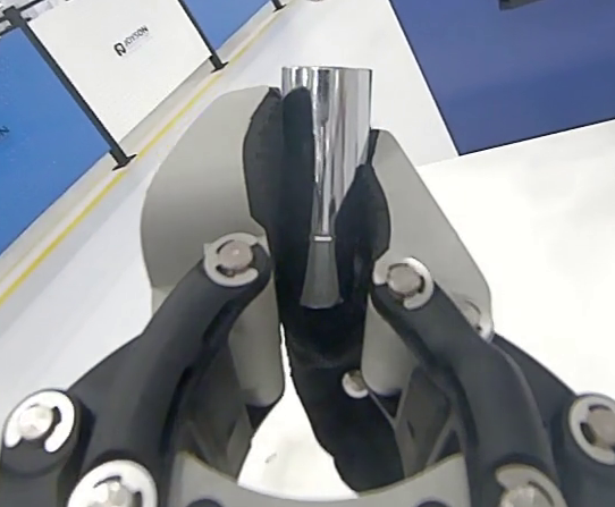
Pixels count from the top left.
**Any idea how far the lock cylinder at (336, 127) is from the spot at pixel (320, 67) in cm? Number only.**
1.3

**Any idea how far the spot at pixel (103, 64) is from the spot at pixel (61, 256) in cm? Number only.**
149.7

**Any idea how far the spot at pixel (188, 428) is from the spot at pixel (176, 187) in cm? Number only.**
3.9

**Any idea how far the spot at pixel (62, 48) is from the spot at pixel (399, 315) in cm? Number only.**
385.3

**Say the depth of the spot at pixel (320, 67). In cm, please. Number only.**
10.9

